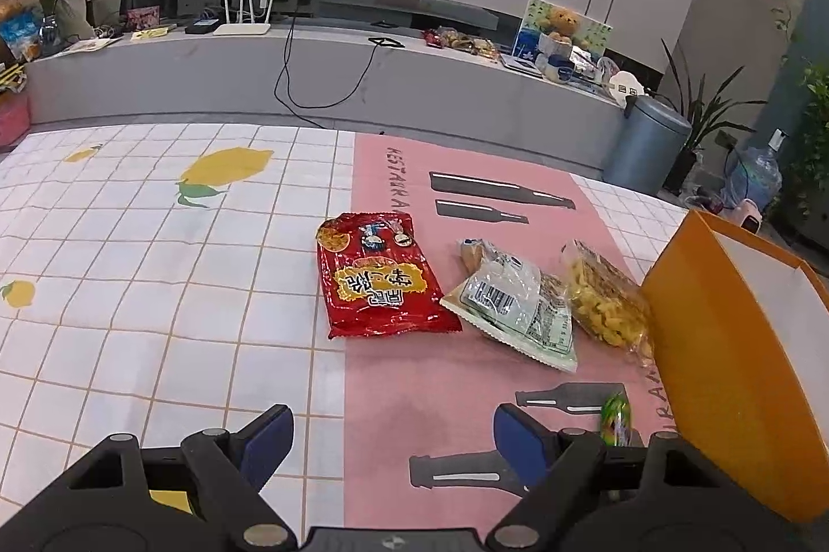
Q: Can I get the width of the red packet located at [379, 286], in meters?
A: 0.076 m
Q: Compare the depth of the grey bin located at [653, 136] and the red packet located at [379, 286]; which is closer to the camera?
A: the red packet
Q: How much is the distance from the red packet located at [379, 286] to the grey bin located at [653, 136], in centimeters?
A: 145.0 cm
